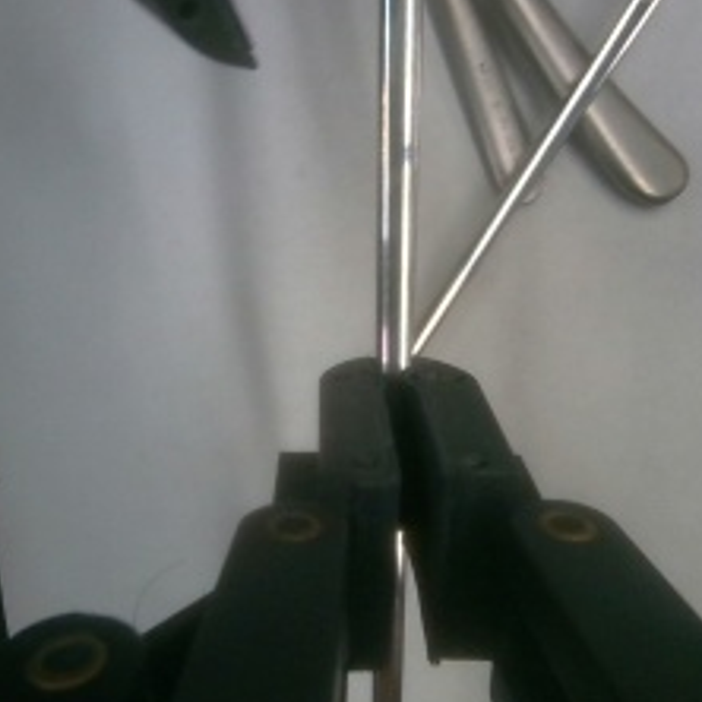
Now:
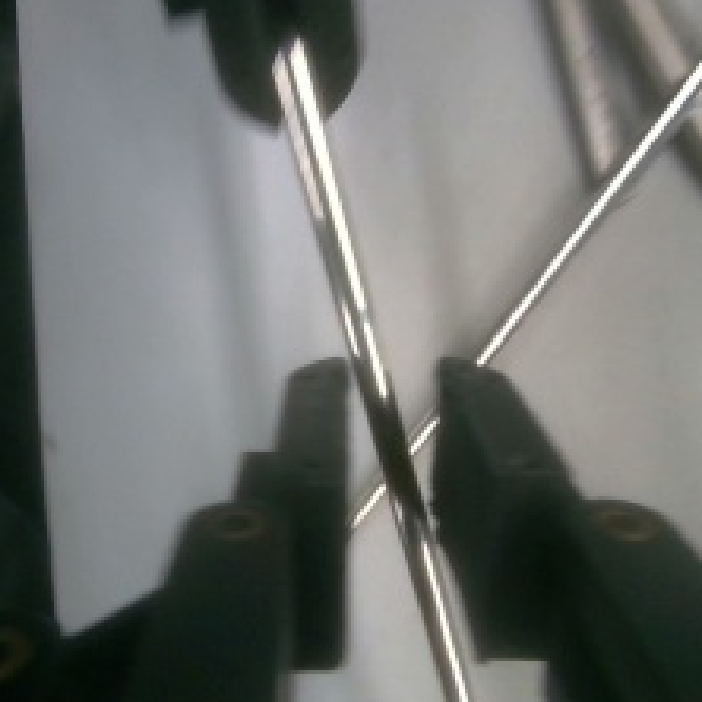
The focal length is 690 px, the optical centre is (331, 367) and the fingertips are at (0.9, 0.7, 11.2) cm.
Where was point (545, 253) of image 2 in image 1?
[460, 254]
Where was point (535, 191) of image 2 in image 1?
[446, 196]
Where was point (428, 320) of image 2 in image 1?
[353, 328]
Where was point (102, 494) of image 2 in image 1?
[47, 523]
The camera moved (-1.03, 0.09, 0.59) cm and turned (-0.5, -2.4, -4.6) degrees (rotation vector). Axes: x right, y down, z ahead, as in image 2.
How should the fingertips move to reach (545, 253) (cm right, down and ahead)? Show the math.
Match in image 1: (460, 254)
Lens distortion: small
Without the rotation = (460, 254) rotated by (0.5, 2.4, 4.6) degrees = (499, 259)
Shift in x = 499 − 545 = -46 px
Pixels from centre = 499 − 331 = 168 px
Depth = (focal length × move right − pixels from centre × move ahead) ÷ shift = (690 × (-1.03) − 168 × 0.59) ÷ (-46) = (-710.7 − 99.12) ÷ (-46) = -809.82 ÷ (-46) = 17.6 cm
Right of the camera = (x − centre x) × depth ÷ focal length = (545 − 331) × 17.6 ÷ 690 = 5.5 cm
Down from the camera = (y − centre y) × depth ÷ focal length = (253 − 367) × 17.6 ÷ 690 = -2.9 cm
Offset = (right, down, depth) − fingertips = (5.5, -2.9, 17.6) − (0.9, 0.7, 11.2) = (4.6, -3.6, 6.4) cm
Between the fingers? no
